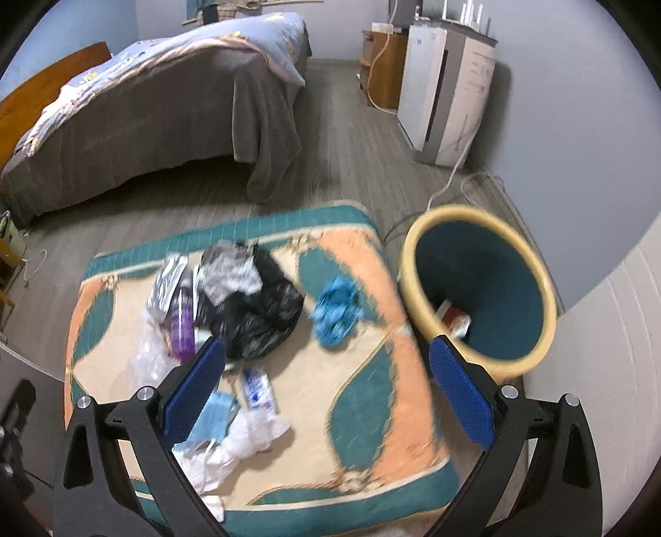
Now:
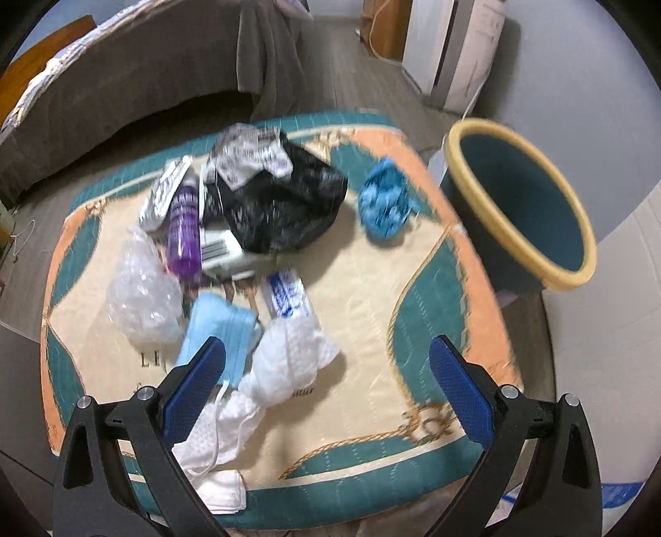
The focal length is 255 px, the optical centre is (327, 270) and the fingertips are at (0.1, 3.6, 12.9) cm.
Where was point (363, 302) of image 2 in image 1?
[310, 393]
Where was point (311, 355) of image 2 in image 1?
[266, 431]
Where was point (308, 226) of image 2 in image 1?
[271, 339]
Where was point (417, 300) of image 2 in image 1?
[351, 395]
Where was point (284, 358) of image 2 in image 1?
[247, 433]
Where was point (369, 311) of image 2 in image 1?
[314, 401]
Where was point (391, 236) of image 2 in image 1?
[336, 344]
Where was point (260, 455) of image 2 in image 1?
[234, 488]
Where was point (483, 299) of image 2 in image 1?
[412, 394]
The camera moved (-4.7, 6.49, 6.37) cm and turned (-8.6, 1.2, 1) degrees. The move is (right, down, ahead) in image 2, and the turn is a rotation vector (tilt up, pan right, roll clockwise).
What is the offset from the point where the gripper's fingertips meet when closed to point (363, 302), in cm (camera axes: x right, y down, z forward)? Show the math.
Same point in image 1: (310, 393)
Lens distortion: small
Corrected for the turn = (310, 393) rotated by (8.6, -1.2, -1) degrees = (307, 349)
Disparity in x = 307 − 363 = -56 px
Pixels from centre = 307 − 327 = -20 px
Depth = (focal length × move right − pixels from centre × move ahead) ÷ disparity = (255 × (-4.7) − (-20) × 6.37) ÷ (-56) = (-1198.5 − (-127.4)) ÷ (-56) = -1071.1 ÷ (-56) = 19.1 cm
Right of the camera = (x − centre x) × depth ÷ focal length = (363 − 327) × 19.1 ÷ 255 = 2.7 cm
Down from the camera = (y − centre y) × depth ÷ focal length = (302 − 270) × 19.1 ÷ 255 = 2.4 cm
From the fingertips = (right, down, depth) − fingertips = (2.7, 2.4, 19.1) − (0.1, 3.6, 12.9) = (2.6, -1.2, 6.2) cm
Would closing now pinch that exact spot? no
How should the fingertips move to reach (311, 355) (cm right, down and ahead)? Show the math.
Same point in image 1: (266, 431)
Lens distortion: too large to triangulate
Depth by eye ≈ 14.3 cm
Right of the camera ≈ -0.9 cm
Down from the camera ≈ 5.0 cm
From the fingertips = (right, down, depth) − fingertips = (-0.9, 5.0, 14.3) − (0.1, 3.6, 12.9) = (-1.0, 1.4, 1.4) cm
Would closing now pinch that exact spot? maybe
